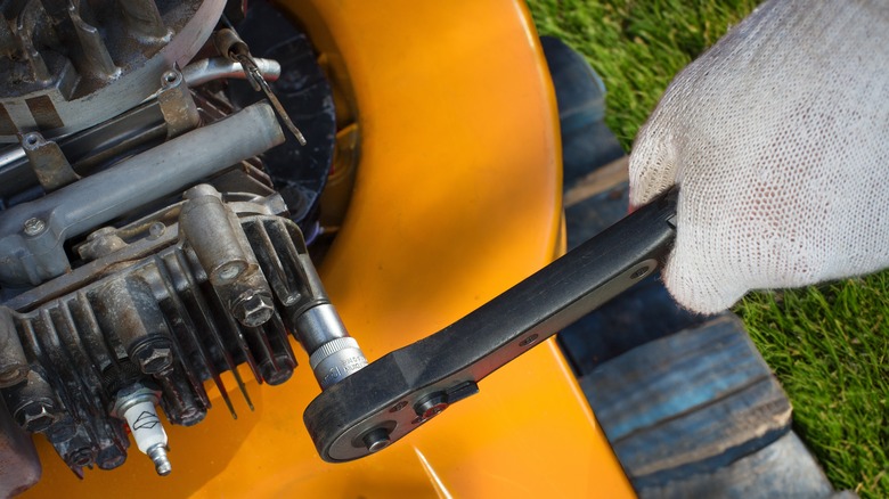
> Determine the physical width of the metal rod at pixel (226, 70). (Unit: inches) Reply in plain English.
It measures about 0.3 inches.
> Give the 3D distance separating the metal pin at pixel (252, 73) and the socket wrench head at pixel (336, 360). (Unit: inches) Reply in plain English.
Estimated: 5.5 inches.
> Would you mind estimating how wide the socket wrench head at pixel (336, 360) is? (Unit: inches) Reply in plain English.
0.9 inches, roughly.
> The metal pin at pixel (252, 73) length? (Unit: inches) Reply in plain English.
Around 2.5 inches, longest side.
